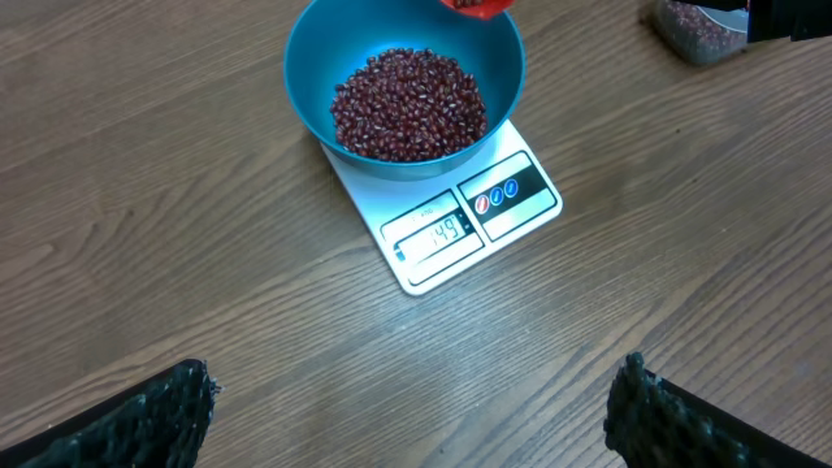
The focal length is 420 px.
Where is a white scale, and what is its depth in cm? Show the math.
Pixel: (446, 219)
Edge pixels: (367, 224), (521, 137)
Apparent span = sqrt((521 - 367)^2 + (224 - 137)^2) = 177 px
Physical span: about 15.2 cm
Distance = focal length * physical span / apparent span = 420 * 15.2 / 177 = 36.1 cm
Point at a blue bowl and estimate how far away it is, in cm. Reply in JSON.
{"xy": [347, 30], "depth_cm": 34.1}
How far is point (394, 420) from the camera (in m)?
0.315
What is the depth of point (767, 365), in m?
0.328
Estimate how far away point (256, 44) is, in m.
0.423
